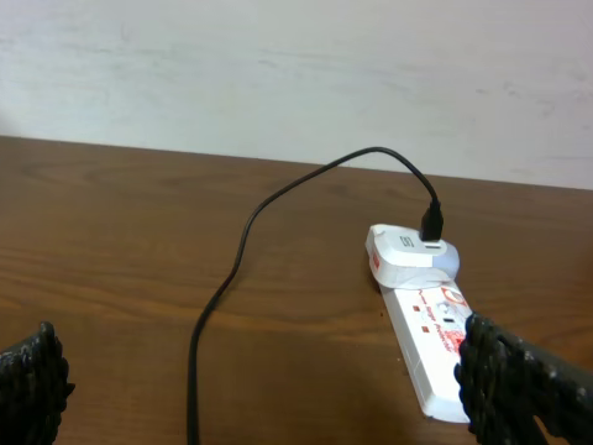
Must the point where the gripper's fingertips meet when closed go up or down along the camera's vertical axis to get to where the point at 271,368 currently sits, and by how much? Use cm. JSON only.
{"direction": "down", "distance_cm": 7.2}

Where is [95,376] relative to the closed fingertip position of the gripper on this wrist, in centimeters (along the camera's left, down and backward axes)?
(12.8, 7.2, -16.8)

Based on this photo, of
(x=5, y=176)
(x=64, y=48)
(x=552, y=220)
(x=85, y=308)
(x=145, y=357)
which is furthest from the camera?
(x=552, y=220)

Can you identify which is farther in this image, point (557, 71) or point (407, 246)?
point (557, 71)

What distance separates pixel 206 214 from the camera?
46.2 cm

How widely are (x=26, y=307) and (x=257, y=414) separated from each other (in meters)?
0.208

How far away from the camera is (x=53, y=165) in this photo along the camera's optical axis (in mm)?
522

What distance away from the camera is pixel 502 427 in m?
0.086

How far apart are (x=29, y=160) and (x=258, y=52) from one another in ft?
1.167

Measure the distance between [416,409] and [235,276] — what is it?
184mm

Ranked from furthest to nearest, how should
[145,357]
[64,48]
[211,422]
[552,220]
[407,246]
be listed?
[552,220]
[64,48]
[407,246]
[145,357]
[211,422]

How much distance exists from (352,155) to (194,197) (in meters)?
0.256

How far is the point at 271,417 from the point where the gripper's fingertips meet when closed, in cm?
19.0

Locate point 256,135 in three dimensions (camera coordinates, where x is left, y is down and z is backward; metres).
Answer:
(0.061, -0.131, -0.599)

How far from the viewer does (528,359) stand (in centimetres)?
7.9

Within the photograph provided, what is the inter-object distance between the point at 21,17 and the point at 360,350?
586 mm

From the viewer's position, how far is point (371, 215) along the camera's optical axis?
50.5cm

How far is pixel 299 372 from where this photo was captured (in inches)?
11.54

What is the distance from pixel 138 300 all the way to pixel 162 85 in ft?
1.144

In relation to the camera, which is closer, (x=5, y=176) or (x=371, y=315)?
(x=371, y=315)

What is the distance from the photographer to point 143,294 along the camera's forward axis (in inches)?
13.25

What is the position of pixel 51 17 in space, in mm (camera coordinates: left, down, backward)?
(326, -273, -497)

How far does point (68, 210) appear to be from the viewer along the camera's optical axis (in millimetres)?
431

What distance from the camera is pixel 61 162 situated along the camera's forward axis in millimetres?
531

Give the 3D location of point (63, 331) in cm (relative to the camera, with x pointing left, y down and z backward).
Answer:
(17.9, 8.4, -29.1)

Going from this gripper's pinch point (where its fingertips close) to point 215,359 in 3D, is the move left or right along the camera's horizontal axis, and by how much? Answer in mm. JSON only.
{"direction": "left", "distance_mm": 50}

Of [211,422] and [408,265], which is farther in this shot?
[408,265]
